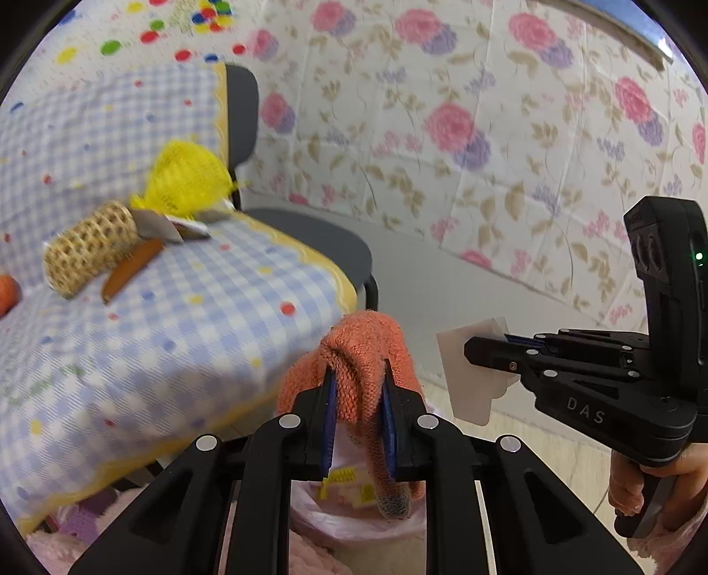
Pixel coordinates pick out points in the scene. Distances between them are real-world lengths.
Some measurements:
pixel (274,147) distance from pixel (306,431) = 32in
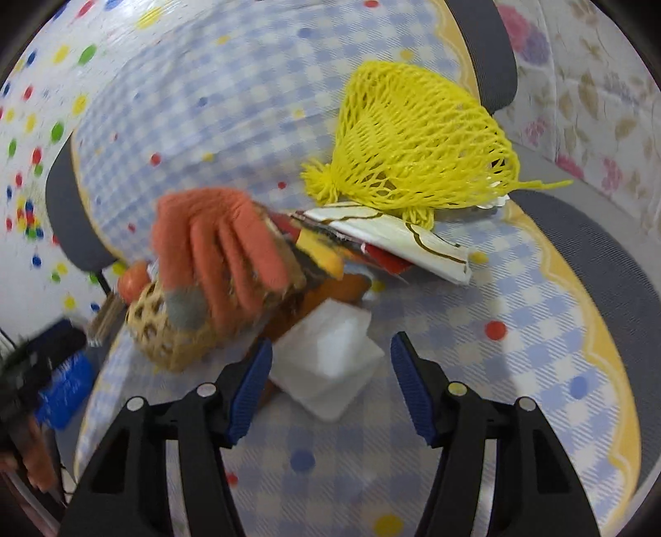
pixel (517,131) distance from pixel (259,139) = 21in
